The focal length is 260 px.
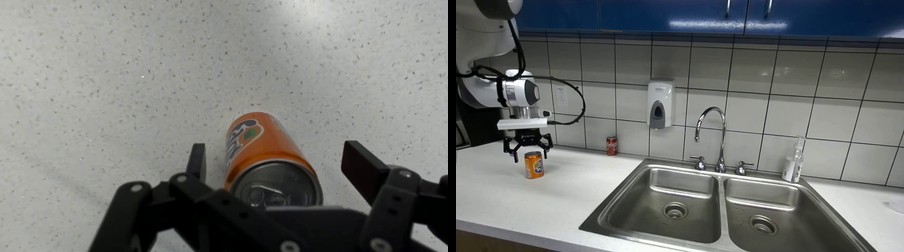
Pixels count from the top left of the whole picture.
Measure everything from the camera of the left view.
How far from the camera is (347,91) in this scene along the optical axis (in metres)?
0.230

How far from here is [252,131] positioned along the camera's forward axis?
0.598 ft

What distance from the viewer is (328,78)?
22.7cm

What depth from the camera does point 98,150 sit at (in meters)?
0.246

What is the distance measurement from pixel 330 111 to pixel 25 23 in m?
0.275

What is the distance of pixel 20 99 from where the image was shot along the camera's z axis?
23.3 centimetres

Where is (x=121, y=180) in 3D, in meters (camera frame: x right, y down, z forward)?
(-0.105, 0.057, 0.255)

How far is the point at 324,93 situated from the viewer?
231 millimetres

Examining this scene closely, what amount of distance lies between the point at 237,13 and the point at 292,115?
0.102 meters

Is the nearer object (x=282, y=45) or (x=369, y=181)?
(x=369, y=181)

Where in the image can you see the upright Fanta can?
(271,154)

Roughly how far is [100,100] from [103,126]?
2.4 centimetres

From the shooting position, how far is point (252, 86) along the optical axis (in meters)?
0.229

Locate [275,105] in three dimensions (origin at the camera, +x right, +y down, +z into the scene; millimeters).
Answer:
(46, -16, 234)

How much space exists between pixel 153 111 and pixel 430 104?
254 mm

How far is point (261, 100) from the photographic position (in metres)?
0.233

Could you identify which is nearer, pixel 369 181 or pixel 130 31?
pixel 369 181

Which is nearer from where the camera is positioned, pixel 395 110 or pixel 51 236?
pixel 395 110
